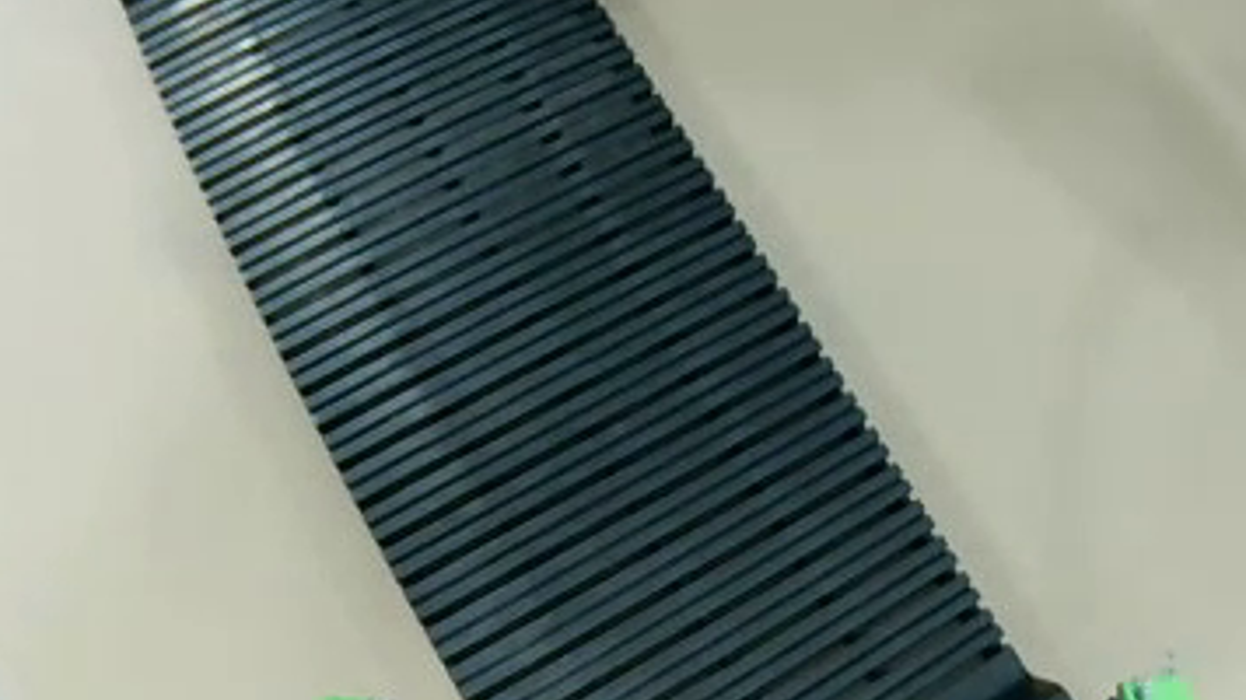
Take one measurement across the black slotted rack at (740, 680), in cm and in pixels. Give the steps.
True span ≈ 17.6 cm
Opposite edges: (358, 500), (758, 249)
Apparent span = √((758 - 358)² + (500 - 249)²) = 472 px
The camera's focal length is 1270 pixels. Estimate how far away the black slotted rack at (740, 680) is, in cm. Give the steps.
Depth = focal length × true span / apparent span = 1270 × 17.6 / 472 = 47.4 cm
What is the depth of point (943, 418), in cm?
49.9
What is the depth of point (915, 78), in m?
0.545
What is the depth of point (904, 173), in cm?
52.9
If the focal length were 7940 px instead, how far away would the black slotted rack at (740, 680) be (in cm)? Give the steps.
Depth = focal length × true span / apparent span = 7940 × 17.6 / 472 = 296.1 cm
